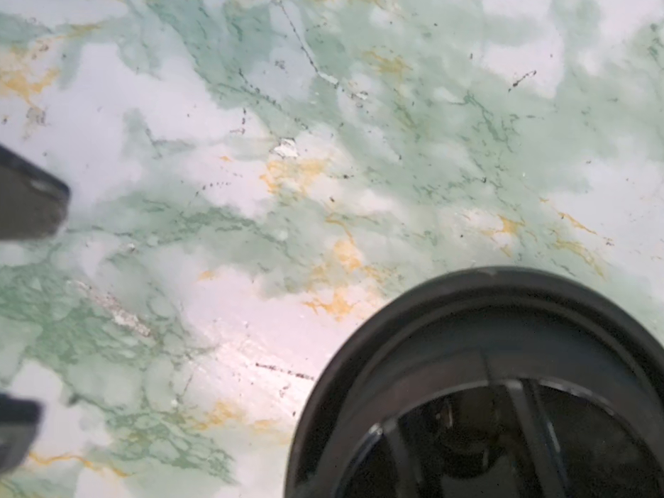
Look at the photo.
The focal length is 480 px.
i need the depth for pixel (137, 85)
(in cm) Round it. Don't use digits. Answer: twenty-six centimetres
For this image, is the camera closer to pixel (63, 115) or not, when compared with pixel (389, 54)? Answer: no
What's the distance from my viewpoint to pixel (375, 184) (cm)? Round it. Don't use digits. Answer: twenty-two centimetres
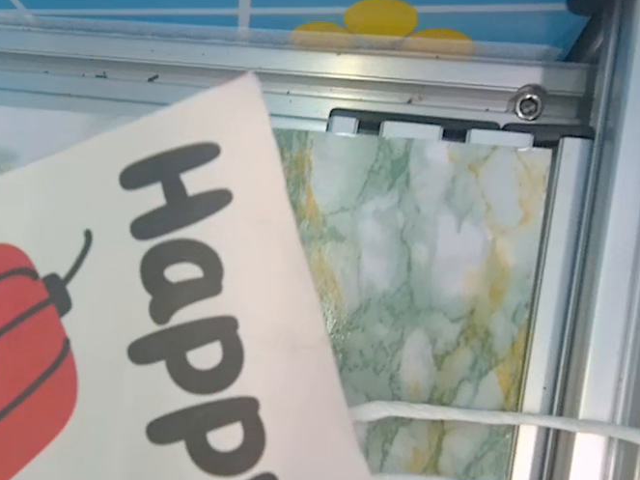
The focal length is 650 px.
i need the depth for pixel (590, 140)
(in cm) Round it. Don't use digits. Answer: twenty-four centimetres
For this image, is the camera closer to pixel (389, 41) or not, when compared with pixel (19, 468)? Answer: no
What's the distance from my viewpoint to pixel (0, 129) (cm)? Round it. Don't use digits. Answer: twenty-four centimetres
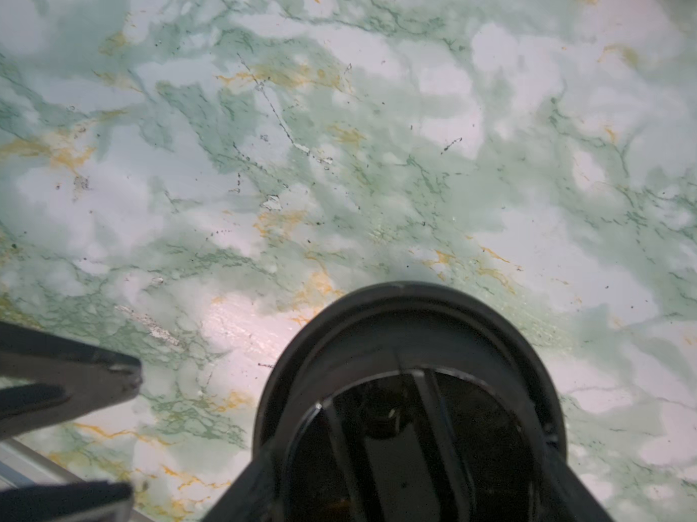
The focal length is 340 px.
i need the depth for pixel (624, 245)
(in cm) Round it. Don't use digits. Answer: seventeen centimetres
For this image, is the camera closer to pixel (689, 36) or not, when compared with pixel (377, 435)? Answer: no
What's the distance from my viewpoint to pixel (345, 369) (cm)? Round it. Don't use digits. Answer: eight centimetres
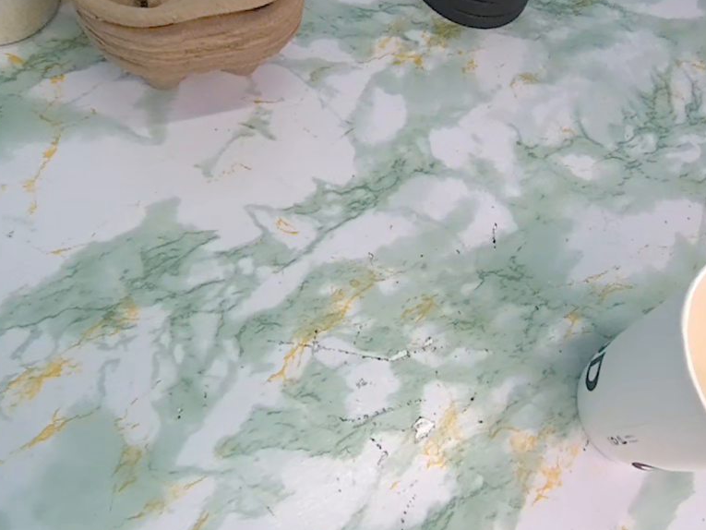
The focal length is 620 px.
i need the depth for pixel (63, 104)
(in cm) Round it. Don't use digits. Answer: thirty-four centimetres
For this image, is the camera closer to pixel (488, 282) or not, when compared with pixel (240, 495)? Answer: no
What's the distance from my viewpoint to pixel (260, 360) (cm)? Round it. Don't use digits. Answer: thirty-one centimetres
